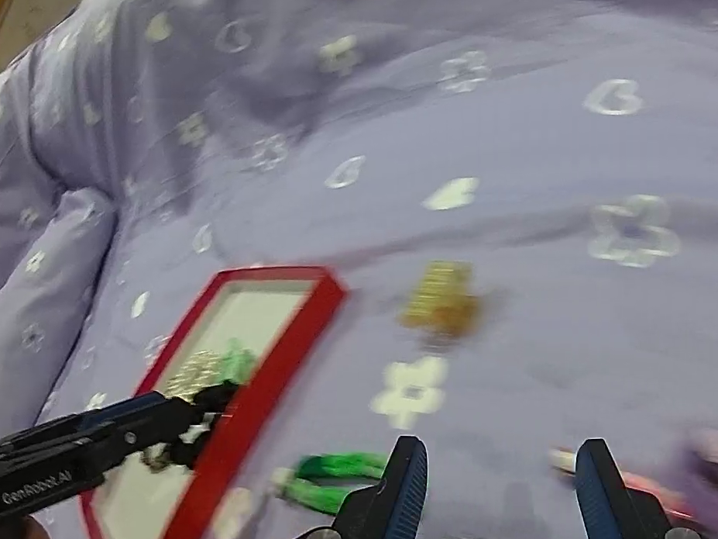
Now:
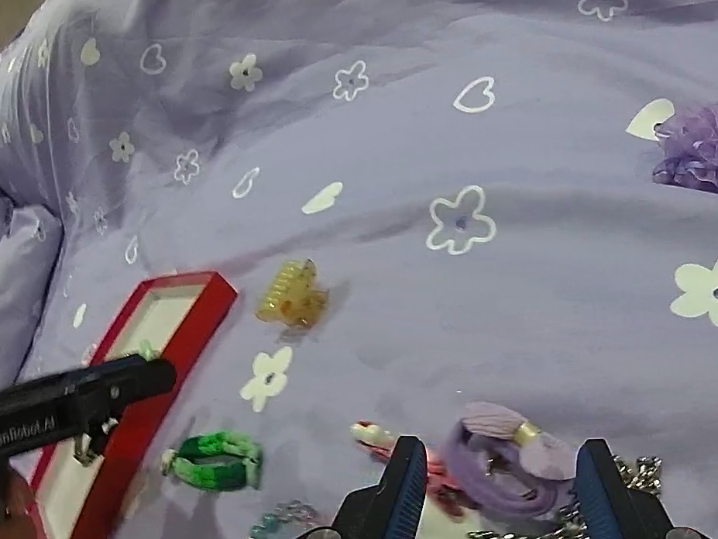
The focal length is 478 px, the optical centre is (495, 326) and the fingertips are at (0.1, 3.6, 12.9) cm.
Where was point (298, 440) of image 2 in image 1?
[467, 464]
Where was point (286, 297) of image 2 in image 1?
[441, 302]
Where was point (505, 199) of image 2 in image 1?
[682, 212]
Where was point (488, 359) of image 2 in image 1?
[692, 381]
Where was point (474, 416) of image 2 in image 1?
[705, 444]
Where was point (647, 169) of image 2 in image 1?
out of view
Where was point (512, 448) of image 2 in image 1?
out of view
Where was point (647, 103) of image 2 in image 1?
out of view
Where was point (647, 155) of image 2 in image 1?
out of view
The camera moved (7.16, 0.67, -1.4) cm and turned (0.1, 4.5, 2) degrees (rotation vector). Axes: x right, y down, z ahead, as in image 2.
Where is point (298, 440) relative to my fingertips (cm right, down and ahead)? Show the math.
Match in image 1: (467, 464)
Lens distortion: too large to triangulate
Estimated depth ≈ 22.1 cm
Right of the camera ≈ -9.9 cm
Down from the camera ≈ 5.7 cm
Offset = (right, down, depth) − fingertips = (-9.9, 5.7, 22.1) − (0.1, 3.6, 12.9) = (-10.0, 2.1, 9.2) cm
Between the fingers? no
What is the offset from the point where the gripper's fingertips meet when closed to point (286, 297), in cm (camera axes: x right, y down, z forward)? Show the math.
Match in image 1: (441, 302)
Lens distortion: too large to triangulate
Estimated depth ≈ 25.3 cm
Right of the camera ≈ -11.9 cm
Down from the camera ≈ -1.7 cm
Offset = (right, down, depth) − fingertips = (-11.9, -1.7, 25.3) − (0.1, 3.6, 12.9) = (-12.0, -5.3, 12.4) cm
Between the fingers? no
